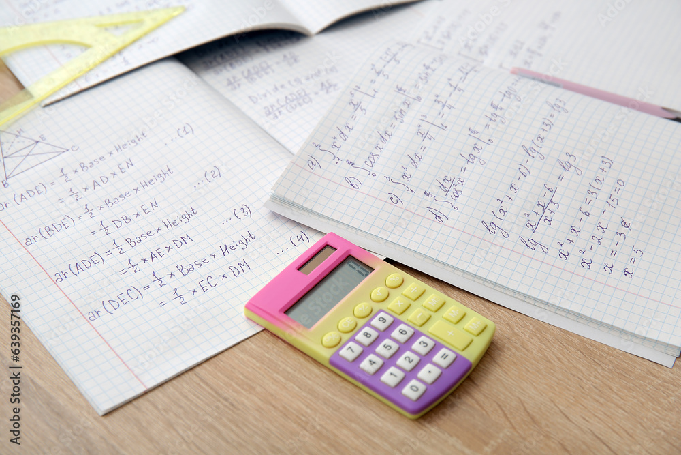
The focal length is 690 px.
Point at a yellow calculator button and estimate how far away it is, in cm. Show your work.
Location: (451, 335)
Edge pixels: (432, 325), (469, 344)
Apparent size = √((469 - 432)² + (344 - 325)²) = 42 px
Real size ≈ 1.8 cm
Depth = focal length · real size / apparent size = 690 · 1.8 / 42 = 29.6 cm
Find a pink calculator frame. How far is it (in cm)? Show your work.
Location: (304, 283)
Edge pixels: (257, 314), (355, 245)
Apparent size = √((355 - 257)² + (314 - 245)²) = 120 px
Real size ≈ 5.5 cm
Depth = focal length · real size / apparent size = 690 · 5.5 / 120 = 31.6 cm
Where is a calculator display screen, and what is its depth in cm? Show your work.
Location: (328, 292)
Edge pixels: (293, 320), (363, 263)
Apparent size = √((363 - 293)² + (320 - 263)²) = 90 px
Real size ≈ 4.1 cm
Depth = focal length · real size / apparent size = 690 · 4.1 / 90 = 31.4 cm
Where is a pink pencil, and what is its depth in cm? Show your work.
Location: (596, 93)
Edge pixels: (511, 68), (675, 116)
Apparent size = √((675 - 511)² + (116 - 68)²) = 171 px
Real size ≈ 10.2 cm
Depth = focal length · real size / apparent size = 690 · 10.2 / 171 = 41.2 cm
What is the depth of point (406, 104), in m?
0.379
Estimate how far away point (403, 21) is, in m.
0.501
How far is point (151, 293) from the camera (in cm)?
32.1
